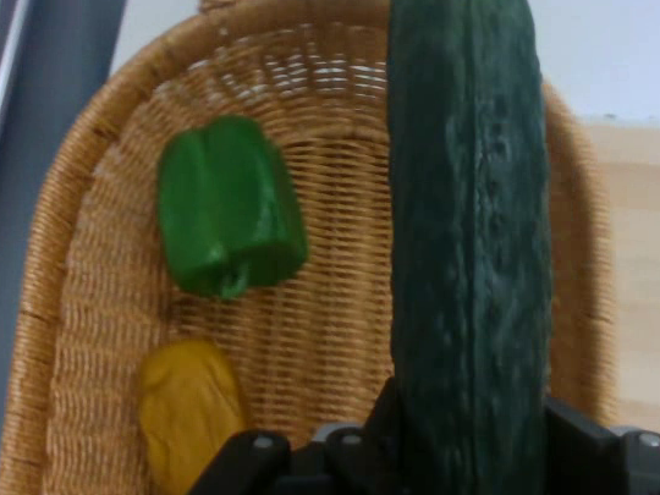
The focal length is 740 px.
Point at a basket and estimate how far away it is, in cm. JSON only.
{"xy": [291, 56], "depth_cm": 38.7}
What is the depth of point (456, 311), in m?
0.138
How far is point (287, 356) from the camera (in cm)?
38.8
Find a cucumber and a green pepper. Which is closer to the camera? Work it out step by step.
Cucumber: at (471, 335), depth ~ 13.7 cm
Green pepper: at (229, 212), depth ~ 34.2 cm
Comparison: 13.7 < 34.2
Closer to the camera: cucumber
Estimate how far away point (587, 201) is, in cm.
31.0
